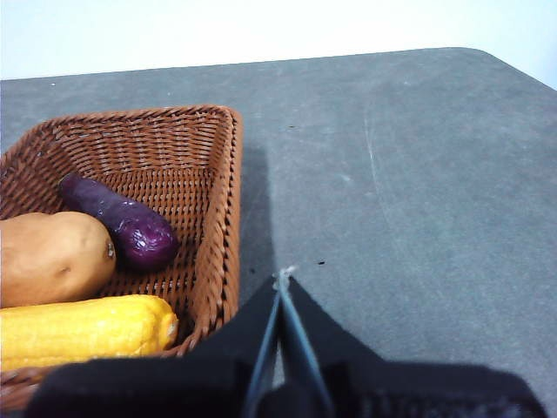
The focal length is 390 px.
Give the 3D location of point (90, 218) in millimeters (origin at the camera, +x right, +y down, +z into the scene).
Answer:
(-120, 6, 242)

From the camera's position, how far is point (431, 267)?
29.0 centimetres

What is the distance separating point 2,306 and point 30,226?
47 millimetres

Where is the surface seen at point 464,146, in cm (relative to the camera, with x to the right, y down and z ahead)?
(19.4, -6.6, 42.7)

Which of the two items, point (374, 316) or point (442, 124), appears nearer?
point (374, 316)

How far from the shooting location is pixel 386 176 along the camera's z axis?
38.9cm

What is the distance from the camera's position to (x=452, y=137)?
0.45m

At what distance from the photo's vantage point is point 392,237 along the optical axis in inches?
12.52

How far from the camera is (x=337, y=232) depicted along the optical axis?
0.33 m

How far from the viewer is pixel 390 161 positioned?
411 millimetres

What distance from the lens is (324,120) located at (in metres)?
0.49

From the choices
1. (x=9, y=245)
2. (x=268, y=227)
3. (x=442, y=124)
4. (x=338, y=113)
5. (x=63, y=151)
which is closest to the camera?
(x=9, y=245)

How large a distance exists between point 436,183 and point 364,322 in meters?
0.18

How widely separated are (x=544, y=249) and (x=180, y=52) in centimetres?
60.8

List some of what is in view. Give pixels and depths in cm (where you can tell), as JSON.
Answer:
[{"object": "orange-brown tuber", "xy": [52, 257], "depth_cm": 21.9}, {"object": "yellow corn cob", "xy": [83, 328], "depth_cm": 19.2}, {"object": "dark purple eggplant", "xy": [117, 219], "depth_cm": 26.1}, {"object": "brown wicker basket", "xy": [217, 175]}]

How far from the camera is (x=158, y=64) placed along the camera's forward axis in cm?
68.1

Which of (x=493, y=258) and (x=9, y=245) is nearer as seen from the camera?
(x=9, y=245)

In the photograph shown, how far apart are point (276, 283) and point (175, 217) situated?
0.772 ft
